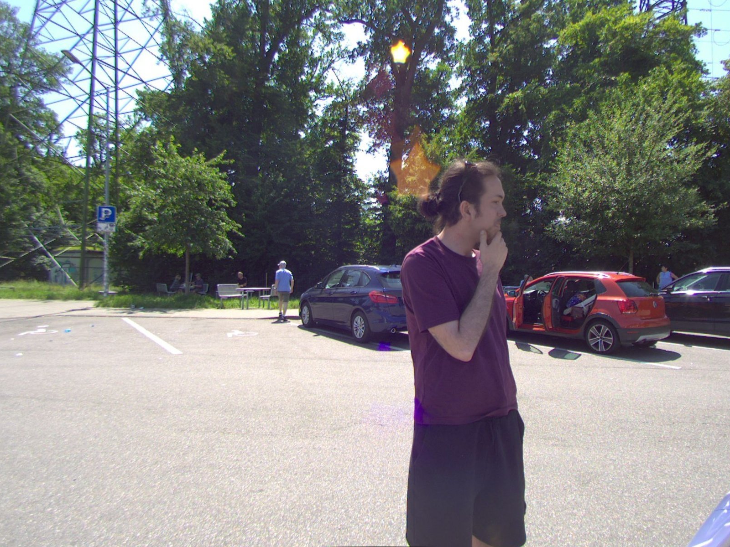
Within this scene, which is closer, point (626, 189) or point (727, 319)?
point (727, 319)

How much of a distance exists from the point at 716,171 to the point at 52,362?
1094 inches

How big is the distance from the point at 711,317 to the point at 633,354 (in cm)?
260

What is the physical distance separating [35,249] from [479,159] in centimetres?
5094

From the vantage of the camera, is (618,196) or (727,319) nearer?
(727,319)

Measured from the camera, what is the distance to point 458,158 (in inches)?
61.2

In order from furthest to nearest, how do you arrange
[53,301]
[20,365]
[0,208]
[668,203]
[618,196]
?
[0,208] → [53,301] → [618,196] → [668,203] → [20,365]

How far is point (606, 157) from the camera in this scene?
17.1m

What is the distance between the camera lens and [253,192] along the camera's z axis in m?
27.3

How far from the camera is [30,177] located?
152 ft

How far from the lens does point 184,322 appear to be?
41.4 ft

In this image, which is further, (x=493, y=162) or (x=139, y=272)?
(x=139, y=272)

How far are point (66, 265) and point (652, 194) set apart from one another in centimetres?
4187

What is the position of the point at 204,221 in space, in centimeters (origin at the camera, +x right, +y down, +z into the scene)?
(-630, -197, 1806)

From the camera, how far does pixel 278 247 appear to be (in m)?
27.3

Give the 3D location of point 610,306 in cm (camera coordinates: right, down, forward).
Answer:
(445, 57, 808)

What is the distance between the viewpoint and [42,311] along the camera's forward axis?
50.4 ft

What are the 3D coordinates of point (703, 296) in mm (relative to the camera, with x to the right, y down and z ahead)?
(7047, 468, 9201)

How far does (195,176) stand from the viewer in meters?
18.2

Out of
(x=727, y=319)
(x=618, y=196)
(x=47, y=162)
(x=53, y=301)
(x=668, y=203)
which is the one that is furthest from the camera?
(x=47, y=162)

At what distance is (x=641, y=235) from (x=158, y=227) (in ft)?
60.5

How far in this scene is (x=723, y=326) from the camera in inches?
350

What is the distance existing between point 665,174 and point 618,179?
1.44 metres
